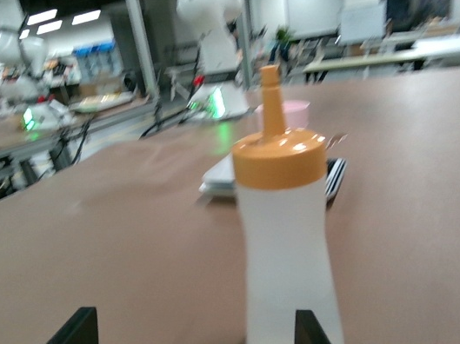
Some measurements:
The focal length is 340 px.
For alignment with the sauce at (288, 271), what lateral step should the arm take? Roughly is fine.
The lateral offset of the sauce at (288, 271) from the gripper fingertips is 5 centimeters to the right.

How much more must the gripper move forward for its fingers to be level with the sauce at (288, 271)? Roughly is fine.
Counting only the direction the gripper points, the sauce at (288, 271) is ahead of the jaw tips by 3 centimeters.

